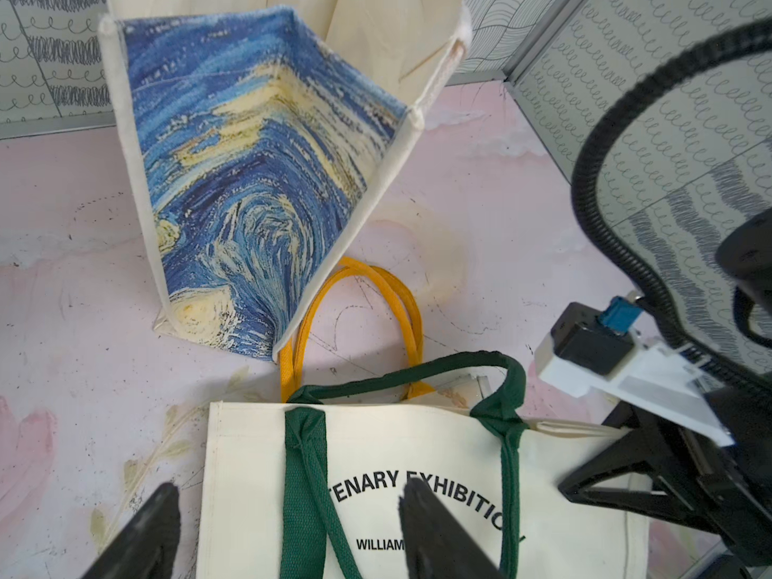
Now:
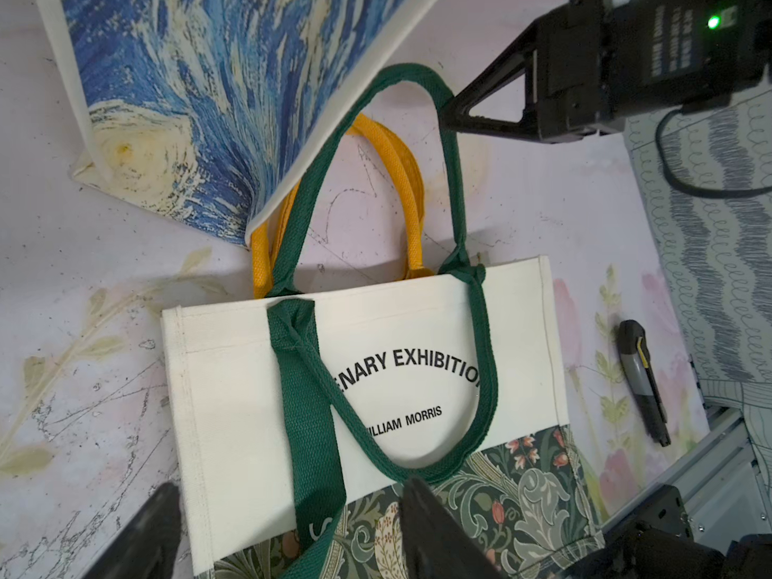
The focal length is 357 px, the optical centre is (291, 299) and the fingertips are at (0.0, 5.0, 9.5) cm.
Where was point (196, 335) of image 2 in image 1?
[229, 423]
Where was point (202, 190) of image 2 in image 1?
[239, 327]
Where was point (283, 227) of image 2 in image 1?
[301, 343]
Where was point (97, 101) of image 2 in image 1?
[174, 291]
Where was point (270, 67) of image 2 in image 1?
[274, 261]
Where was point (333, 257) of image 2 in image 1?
[342, 360]
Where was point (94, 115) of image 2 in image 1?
[172, 298]
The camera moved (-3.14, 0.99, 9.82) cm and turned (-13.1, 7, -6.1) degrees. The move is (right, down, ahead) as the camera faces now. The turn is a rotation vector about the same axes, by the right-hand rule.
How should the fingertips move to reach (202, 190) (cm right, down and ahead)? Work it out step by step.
Same point in image 1: (239, 327)
Lens distortion: small, but non-square pixels can throw off triangulation
Estimated depth ≈ 25.8 cm
Right of the camera ≈ -6.5 cm
Down from the camera ≈ -7.4 cm
From the fingertips = (right, down, depth) - fingertips = (-6.5, -7.4, 25.8) - (0.0, 5.0, 9.5) = (-6.5, -12.4, 16.3) cm
Between the fingers? no
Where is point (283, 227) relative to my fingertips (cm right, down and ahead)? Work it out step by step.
Same point in image 1: (301, 343)
Lens distortion: small, but non-square pixels can throw off triangulation
Estimated depth ≈ 28.7 cm
Right of the camera ≈ -0.7 cm
Down from the camera ≈ -5.5 cm
From the fingertips = (right, down, depth) - fingertips = (-0.7, -5.5, 28.7) - (0.0, 5.0, 9.5) = (-0.7, -10.5, 19.2) cm
Between the fingers? no
